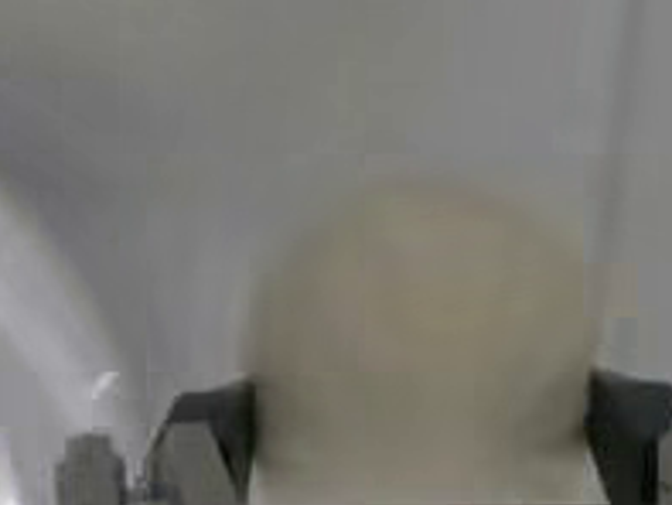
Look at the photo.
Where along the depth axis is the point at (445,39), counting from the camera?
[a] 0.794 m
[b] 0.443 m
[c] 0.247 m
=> b
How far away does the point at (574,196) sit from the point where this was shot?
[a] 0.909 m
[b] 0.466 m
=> b
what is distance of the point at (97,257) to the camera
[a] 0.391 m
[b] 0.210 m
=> a
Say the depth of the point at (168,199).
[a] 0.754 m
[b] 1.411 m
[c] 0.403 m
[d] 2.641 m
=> c
